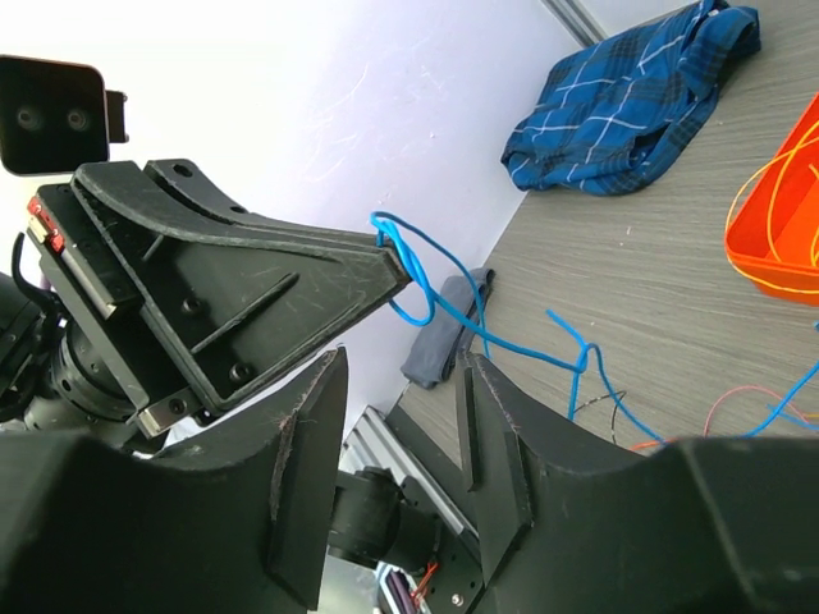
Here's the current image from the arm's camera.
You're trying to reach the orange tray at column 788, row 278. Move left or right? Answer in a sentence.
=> I'm going with right.
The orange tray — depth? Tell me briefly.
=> About 13.6 in.
